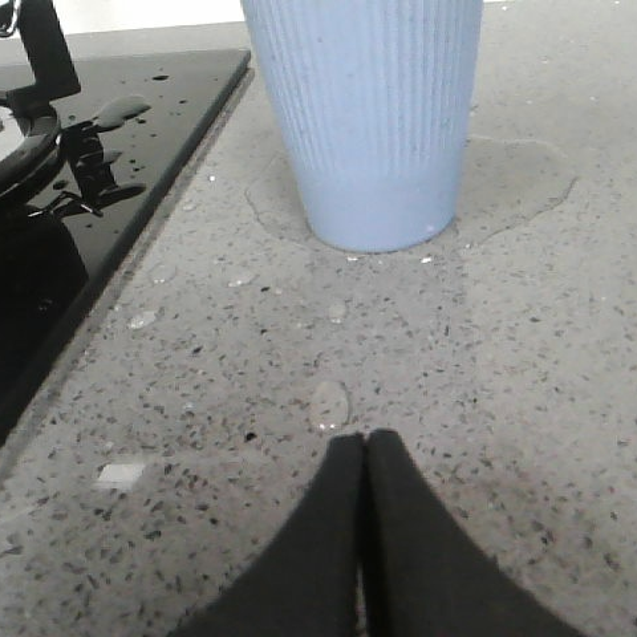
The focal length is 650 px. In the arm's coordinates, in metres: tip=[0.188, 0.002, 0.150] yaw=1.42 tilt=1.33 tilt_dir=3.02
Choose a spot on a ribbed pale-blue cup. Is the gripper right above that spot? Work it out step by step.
Ribbed pale-blue cup: at (366, 120)
Spot straight below the gripper: (393, 576)
Gap right in the image ~ 0.004 m
Gap up in the image ~ 0.109 m
Image right, in the arm's axes = (cos(yaw), sin(yaw)) = (cos(1.42), sin(1.42)) = (0.150, 0.989)
Image up, in the arm's axes = (-sin(yaw), cos(yaw)) = (-0.989, 0.150)
Move = gap right * image right + gap up * image up = 0.004 * (0.150, 0.989) + 0.109 * (-0.989, 0.150) = (-0.107, 0.020) m
Goal = tip + move = (0.188, 0.002) + (-0.107, 0.020) = (0.081, 0.022) m
Distance to move = sqrt((-0.107)**2 + 0.020**2) = 0.109 m
Lined up (within 0.02 m)? 0.109 >= 0.02, so no
